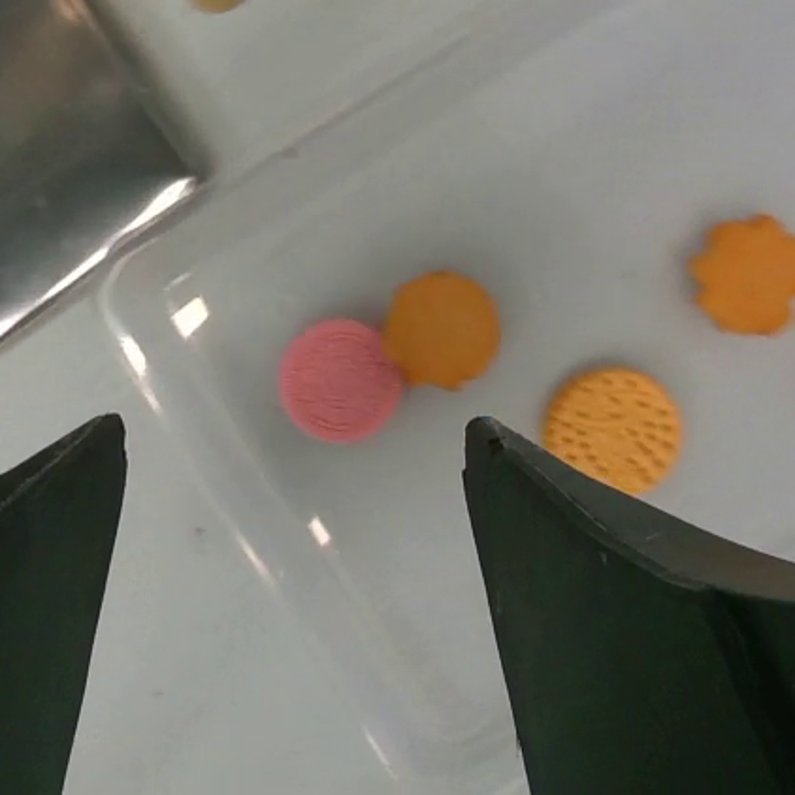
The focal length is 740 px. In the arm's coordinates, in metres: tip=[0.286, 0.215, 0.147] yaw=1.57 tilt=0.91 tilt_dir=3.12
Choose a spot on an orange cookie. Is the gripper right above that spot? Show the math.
Orange cookie: at (615, 426)
Where the gripper would land: (289, 403)
Offset right in the picture: about 0.116 m
Offset up in the picture: about -0.009 m
Picture right, in the arm's axes = (cos(yaw), sin(yaw)) = (cos(1.57), sin(1.57)) = (0.001, 1.000)
Picture up, in the arm's axes = (-sin(yaw), cos(yaw)) = (-1.000, 0.001)
Move = offset right * picture right + offset up * picture up = 0.116 * (0.001, 1.000) + (-0.009) * (-1.000, 0.001) = (0.009, 0.116) m
New position = tip + move = (0.286, 0.215) + (0.009, 0.116) = (0.295, 0.331) m
Distance to move = sqrt(0.009^2 + 0.116^2) = 0.116 m
Lined up (within 0.02 m)? 0.116 >= 0.02, so no
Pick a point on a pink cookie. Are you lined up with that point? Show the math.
Pink cookie: at (338, 381)
Where the gripper would land: (289, 403)
Offset right in the picture: about 0.017 m
Offset up in the picture: about 0.008 m
Picture right, in the arm's axes = (cos(yaw), sin(yaw)) = (cos(1.57), sin(1.57)) = (0.001, 1.000)
Picture up, in the arm's axes = (-sin(yaw), cos(yaw)) = (-1.000, 0.001)
Move = offset right * picture right + offset up * picture up = 0.017 * (0.001, 1.000) + 0.008 * (-1.000, 0.001) = (-0.008, 0.017) m
New position = tip + move = (0.286, 0.215) + (-0.008, 0.017) = (0.278, 0.232) m
Distance to move = sqrt((-0.008)^2 + 0.017^2) = 0.019 m
Lined up (within 0.02 m)? 0.019 < 0.02, so yes
